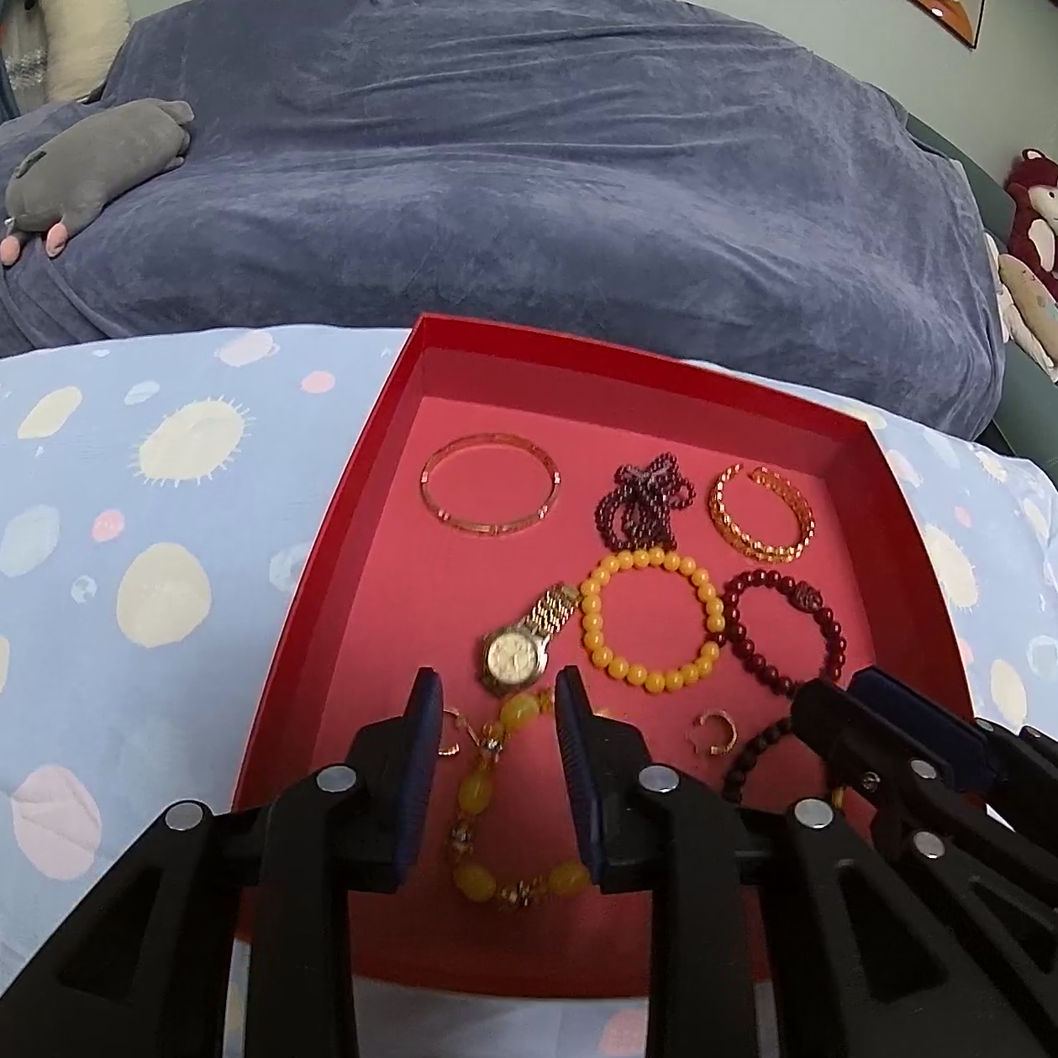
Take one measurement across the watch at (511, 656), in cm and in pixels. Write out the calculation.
True span: about 4.2 cm
Edges: (479, 681), (572, 612)
Apparent span = sqrt((572 - 479)^2 + (681 - 612)^2) = 116 px
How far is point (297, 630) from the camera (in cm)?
13.2
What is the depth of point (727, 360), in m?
0.701
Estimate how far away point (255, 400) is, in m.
0.249
